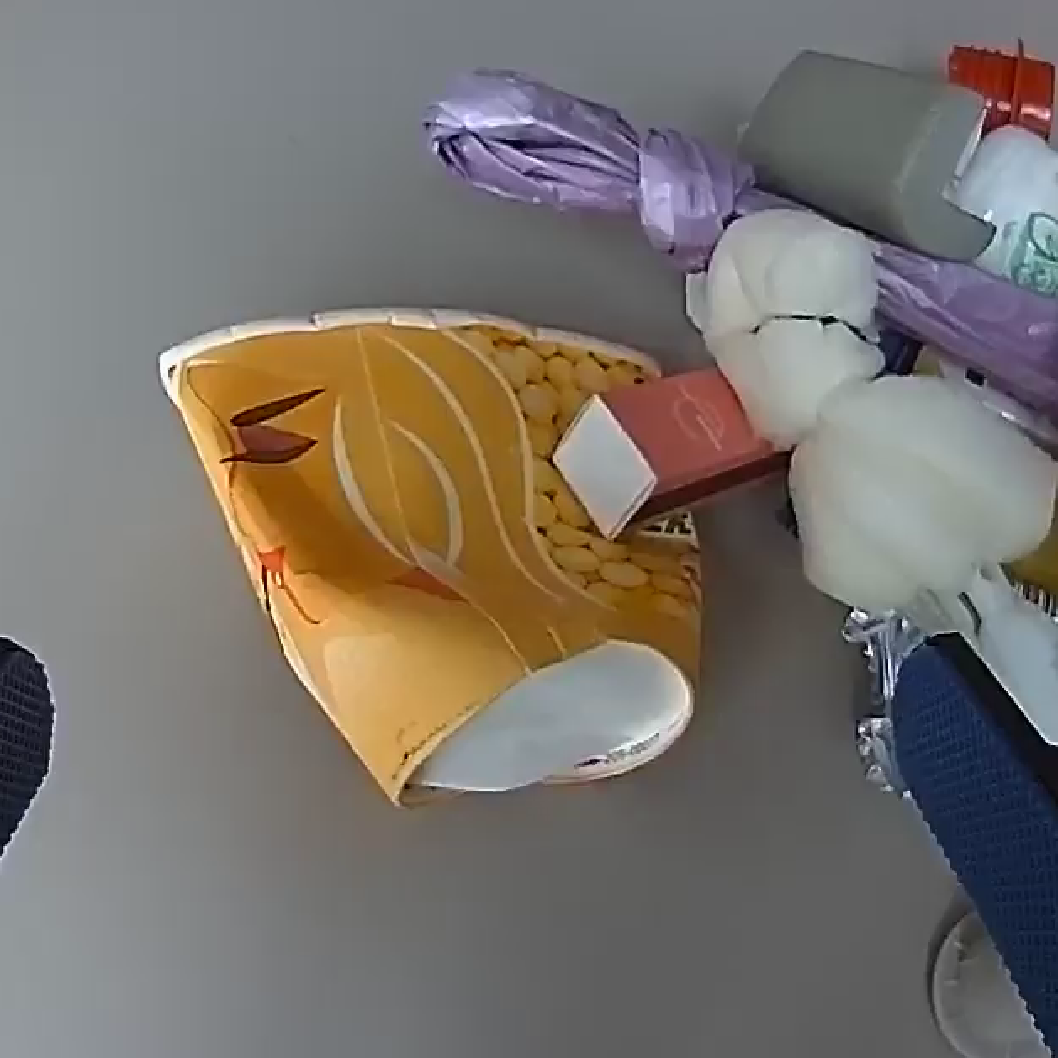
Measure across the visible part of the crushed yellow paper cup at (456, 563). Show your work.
Actual size ~ 8.4 cm
Edge pixels: (388, 309), (517, 788)
Size in pixels = sqrt((517 - 388)**2 + (788 - 309)**2) = 496 px
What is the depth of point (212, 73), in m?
0.277
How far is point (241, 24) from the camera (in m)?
0.292
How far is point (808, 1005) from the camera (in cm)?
14.8
